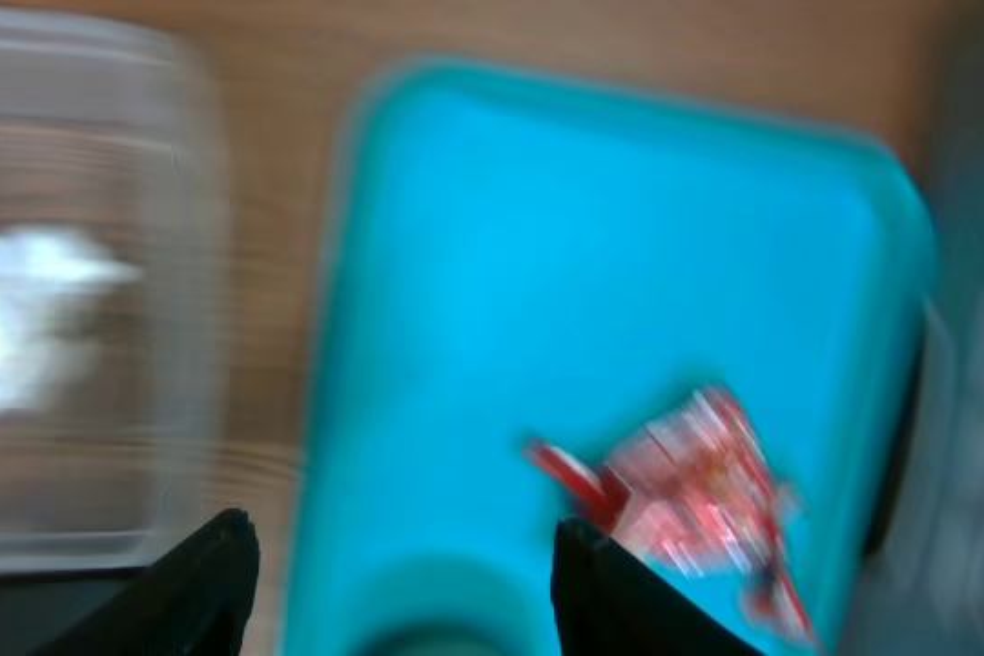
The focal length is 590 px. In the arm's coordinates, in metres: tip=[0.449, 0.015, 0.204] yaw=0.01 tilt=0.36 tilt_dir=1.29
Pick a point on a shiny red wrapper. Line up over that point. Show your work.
Shiny red wrapper: pixel (682, 494)
Going straight down, the gripper lands at: (360, 350)
Offset right in the picture ≈ 0.173 m
Offset up in the picture ≈ -0.077 m
Picture right, in the arm's axes = (cos(yaw), sin(yaw)) = (cos(0.01), sin(0.01)) = (1.000, 0.010)
Picture up, in the arm's axes = (-sin(yaw), cos(yaw)) = (-0.010, 1.000)
Move = offset right * picture right + offset up * picture up = 0.173 * (1.000, 0.010) + (-0.077) * (-0.010, 1.000) = (0.174, -0.075) m
Goal = tip + move = (0.449, 0.015) + (0.174, -0.075) = (0.623, -0.060) m
Length of the move = sqrt(0.174^2 + (-0.075)^2) = 0.189 m
Already lined up (within 0.02 m)? 0.189 >= 0.02, so no
